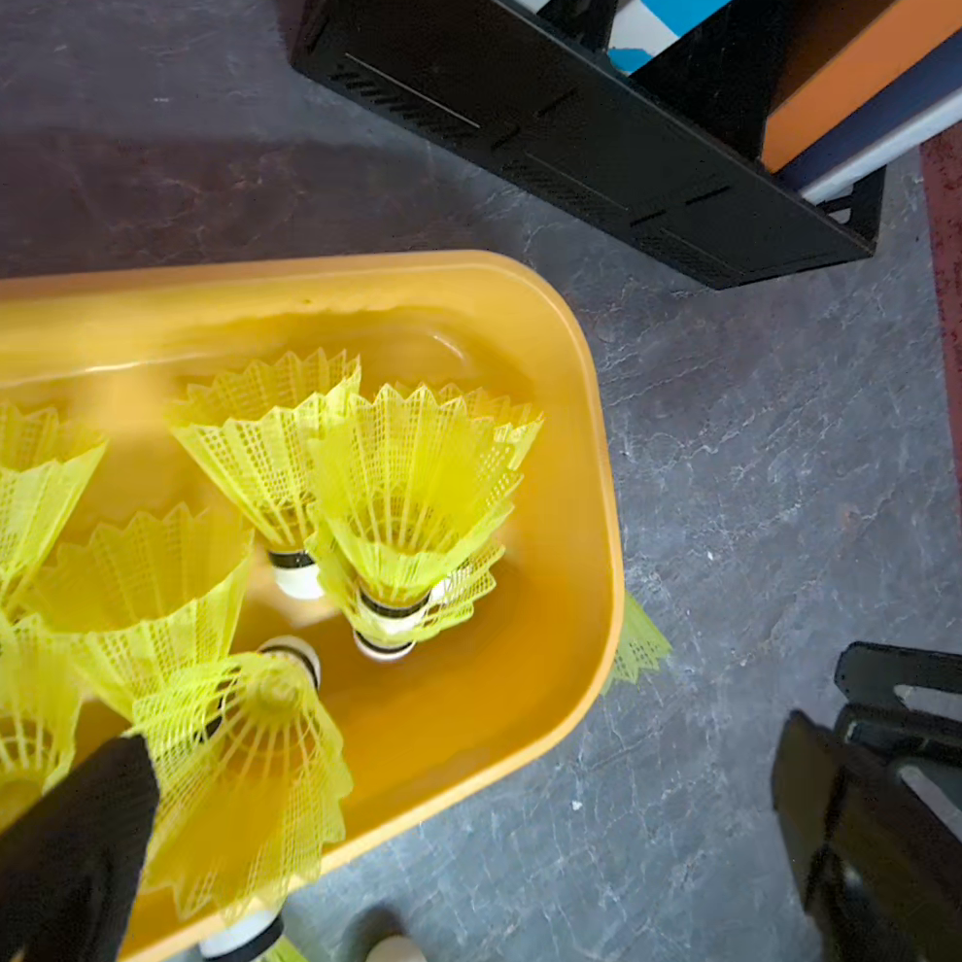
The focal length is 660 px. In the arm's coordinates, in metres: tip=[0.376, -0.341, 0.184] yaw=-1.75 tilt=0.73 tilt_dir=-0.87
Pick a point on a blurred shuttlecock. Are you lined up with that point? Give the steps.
Blurred shuttlecock: at (249, 782)
Where the gripper would land if it went straight down: (236, 571)
Gap right in the image ≈ -0.002 m
Gap up in the image ≈ -0.055 m
Image right, in the arm's axes = (cos(yaw), sin(yaw)) = (cos(-1.75), sin(-1.75)) = (-0.178, -0.984)
Image up, in the arm's axes = (-sin(yaw), cos(yaw)) = (0.984, -0.178)
Move = gap right × image right + gap up × image up = -0.002 × (-0.178, -0.984) + (-0.055) × (0.984, -0.178) = (-0.054, 0.012) m
Goal = tip + move = (0.376, -0.341) + (-0.054, 0.012) = (0.322, -0.329) m
Distance to move = √((-0.054)² + 0.012²) = 0.055 m
Lined up (within 0.02 m)? 0.055 ≥ 0.02, so no
